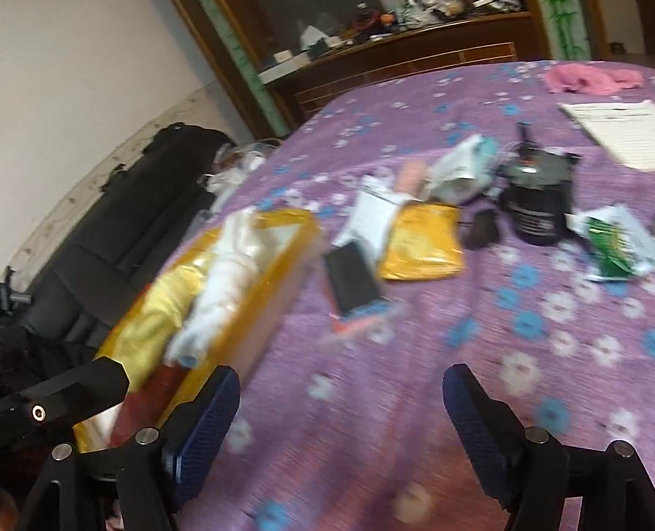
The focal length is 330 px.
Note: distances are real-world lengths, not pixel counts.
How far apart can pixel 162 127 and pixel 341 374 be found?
5.503 feet

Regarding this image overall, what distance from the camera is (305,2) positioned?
116.1 centimetres

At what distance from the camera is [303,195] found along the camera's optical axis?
399 mm

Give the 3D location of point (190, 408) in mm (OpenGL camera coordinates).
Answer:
(-40, -41, -83)

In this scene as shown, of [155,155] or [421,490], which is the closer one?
[421,490]

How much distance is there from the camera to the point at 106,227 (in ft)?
3.47

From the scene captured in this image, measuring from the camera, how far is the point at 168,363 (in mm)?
211

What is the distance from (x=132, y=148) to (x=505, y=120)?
1.54 meters

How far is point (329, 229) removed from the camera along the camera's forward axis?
349 millimetres

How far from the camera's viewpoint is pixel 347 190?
0.38m

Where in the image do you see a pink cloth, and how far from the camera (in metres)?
[586, 78], 0.338 metres

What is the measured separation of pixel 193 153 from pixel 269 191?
1069mm

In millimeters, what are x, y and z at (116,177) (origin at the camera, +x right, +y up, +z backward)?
(-917, 390, -1188)

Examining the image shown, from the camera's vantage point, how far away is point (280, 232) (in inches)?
13.80

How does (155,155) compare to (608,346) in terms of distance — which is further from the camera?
(155,155)

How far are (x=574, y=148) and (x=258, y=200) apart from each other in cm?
41.6

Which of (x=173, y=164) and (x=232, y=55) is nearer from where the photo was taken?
(x=173, y=164)

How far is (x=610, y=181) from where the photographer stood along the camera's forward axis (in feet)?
0.71
